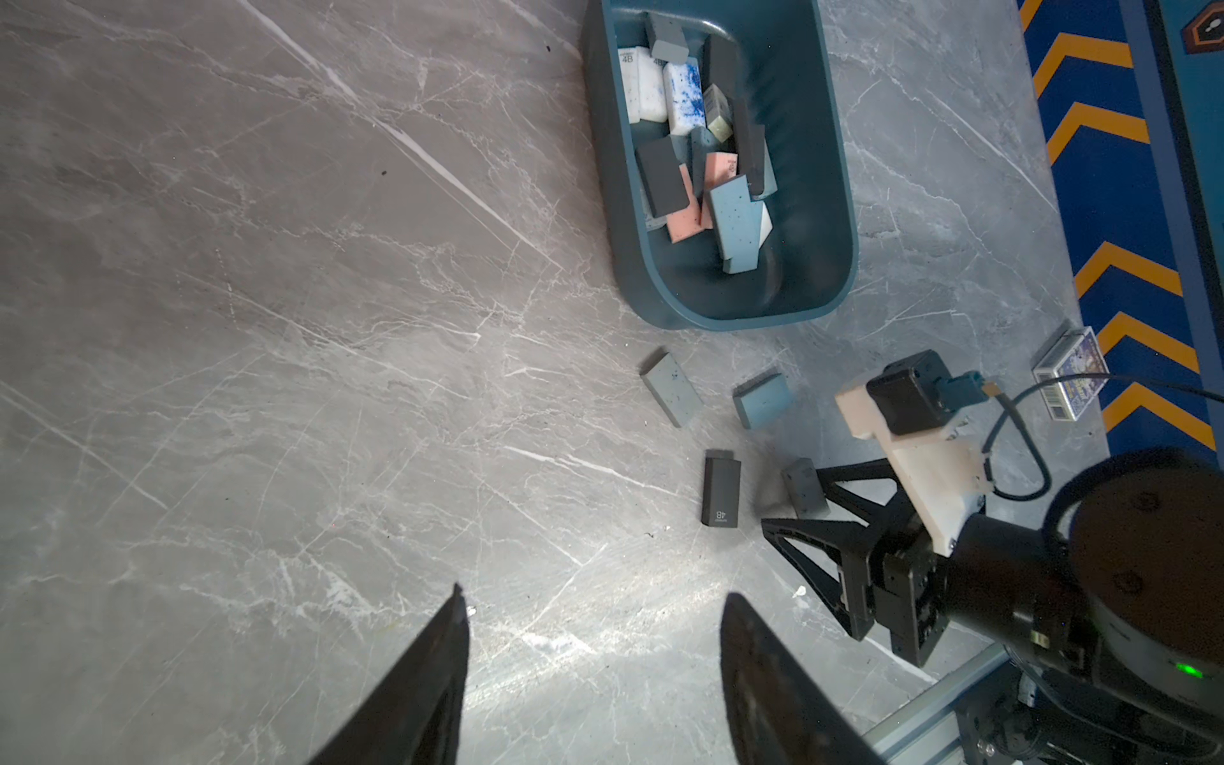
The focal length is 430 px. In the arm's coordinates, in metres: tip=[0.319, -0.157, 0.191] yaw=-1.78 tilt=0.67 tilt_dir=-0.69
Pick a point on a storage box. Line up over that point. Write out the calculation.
Storage box: pixel (817, 199)
Where the gripper would land: (497, 497)
Error right in the picture ≈ 0.212 m
Error up in the picture ≈ 0.190 m
Picture right, in the arm's axes = (cos(yaw), sin(yaw)) = (cos(-1.78), sin(-1.78)) = (-0.208, -0.978)
Picture up, in the arm's axes = (-sin(yaw), cos(yaw)) = (0.978, -0.208)
Move = error right · picture right + error up · picture up = 0.212 · (-0.208, -0.978) + 0.190 · (0.978, -0.208) = (0.142, -0.247) m
Goal = tip + move = (0.319, -0.157) + (0.142, -0.247) = (0.461, -0.404) m
Distance to move = √(0.142² + (-0.247)²) = 0.285 m
Lined up already (within 0.02 m)? 0.285 ≥ 0.02, so no
